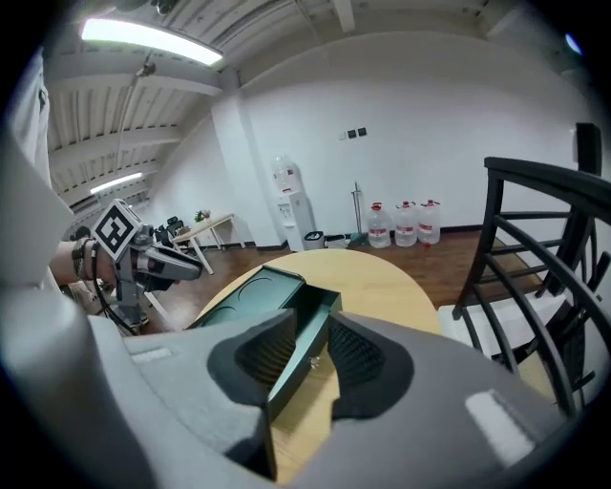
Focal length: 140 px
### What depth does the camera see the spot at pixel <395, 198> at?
Roughly 149.7cm.

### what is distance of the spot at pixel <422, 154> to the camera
Close to 117.0cm.

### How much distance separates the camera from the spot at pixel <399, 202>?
Looks like 150.7cm.

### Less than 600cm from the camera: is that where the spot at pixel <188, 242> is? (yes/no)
Yes.

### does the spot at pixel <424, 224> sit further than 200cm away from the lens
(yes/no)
No.

